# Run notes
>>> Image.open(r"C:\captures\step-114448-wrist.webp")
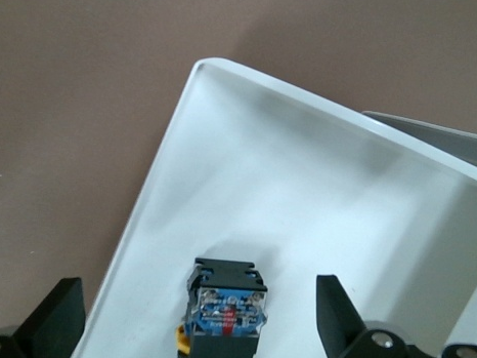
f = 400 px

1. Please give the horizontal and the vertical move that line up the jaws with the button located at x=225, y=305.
right: 1.1 centimetres, down: 2.0 centimetres
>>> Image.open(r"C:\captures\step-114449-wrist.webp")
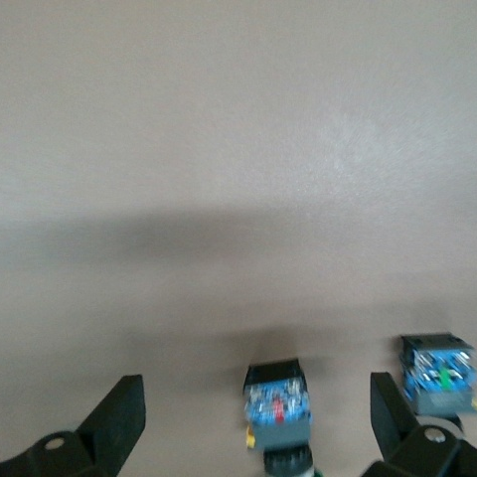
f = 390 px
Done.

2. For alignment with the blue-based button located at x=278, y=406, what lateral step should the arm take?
right: 0.9 centimetres
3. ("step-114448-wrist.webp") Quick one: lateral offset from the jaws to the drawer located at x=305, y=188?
right: 5.3 centimetres
